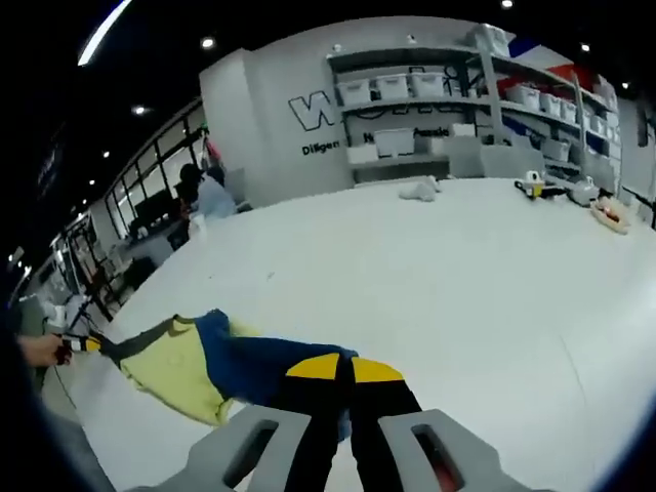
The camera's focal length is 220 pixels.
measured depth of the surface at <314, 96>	1.98m
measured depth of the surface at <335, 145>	2.27m
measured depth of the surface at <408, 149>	1.86m
